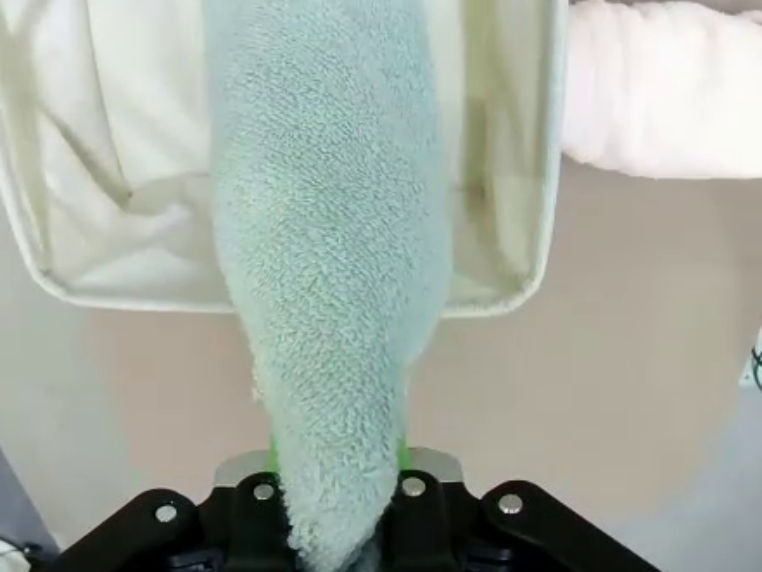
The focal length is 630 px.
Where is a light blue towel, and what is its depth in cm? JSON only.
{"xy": [329, 159], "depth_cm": 14.1}
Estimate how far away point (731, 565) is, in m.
2.273
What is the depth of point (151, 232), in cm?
37.7
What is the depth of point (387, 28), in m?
0.158
